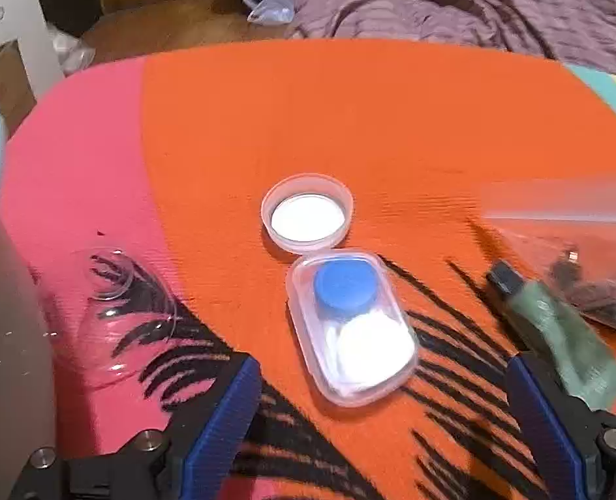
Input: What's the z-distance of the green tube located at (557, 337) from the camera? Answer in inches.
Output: 5.2 inches.
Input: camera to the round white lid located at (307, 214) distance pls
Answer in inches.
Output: 7.3 inches.
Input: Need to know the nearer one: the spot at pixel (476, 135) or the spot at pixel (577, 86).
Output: The spot at pixel (476, 135).
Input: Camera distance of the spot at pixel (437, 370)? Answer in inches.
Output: 5.6 inches.
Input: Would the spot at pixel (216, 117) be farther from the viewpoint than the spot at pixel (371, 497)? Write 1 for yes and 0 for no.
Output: 1
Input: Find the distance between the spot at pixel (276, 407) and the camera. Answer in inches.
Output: 5.6 inches.
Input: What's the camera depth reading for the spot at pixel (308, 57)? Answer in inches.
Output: 11.1 inches.
